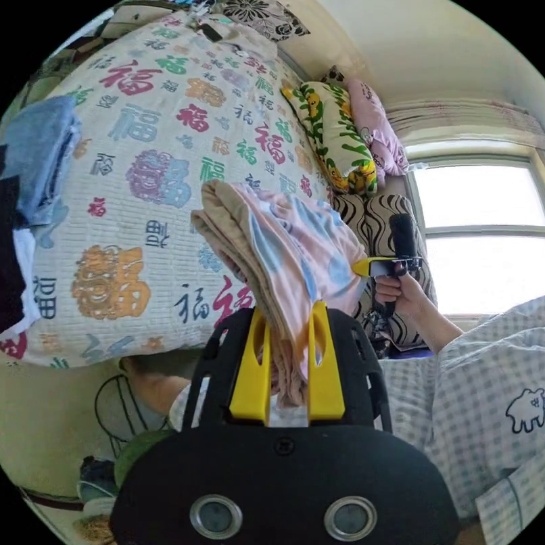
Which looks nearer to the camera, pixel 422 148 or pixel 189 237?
pixel 189 237

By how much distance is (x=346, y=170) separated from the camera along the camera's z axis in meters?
1.20

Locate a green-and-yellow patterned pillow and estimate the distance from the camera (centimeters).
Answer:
[330,135], 117.8 centimeters

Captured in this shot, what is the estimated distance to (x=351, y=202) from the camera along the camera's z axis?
1419 mm

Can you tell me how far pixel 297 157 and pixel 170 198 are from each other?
0.90 metres

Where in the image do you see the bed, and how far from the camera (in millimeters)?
(165, 169), 493 millimeters

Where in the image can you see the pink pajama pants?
[287, 263]

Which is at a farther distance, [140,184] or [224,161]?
[224,161]

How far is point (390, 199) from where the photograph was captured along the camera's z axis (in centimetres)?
131.0

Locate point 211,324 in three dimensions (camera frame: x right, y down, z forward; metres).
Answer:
(-0.193, 0.161, 0.568)

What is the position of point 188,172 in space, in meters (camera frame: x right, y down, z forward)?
(-0.277, -0.333, 0.556)

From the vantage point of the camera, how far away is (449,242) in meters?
1.33

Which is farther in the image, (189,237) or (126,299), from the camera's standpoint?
(189,237)

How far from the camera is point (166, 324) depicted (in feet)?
1.51

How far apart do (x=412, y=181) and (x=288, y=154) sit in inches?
56.44

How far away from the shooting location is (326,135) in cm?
120.5

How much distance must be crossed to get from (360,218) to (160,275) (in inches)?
55.15

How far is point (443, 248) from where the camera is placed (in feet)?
4.50

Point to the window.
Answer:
(489, 237)

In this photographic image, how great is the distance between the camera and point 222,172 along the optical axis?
65.6cm

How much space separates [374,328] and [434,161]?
1.98 metres
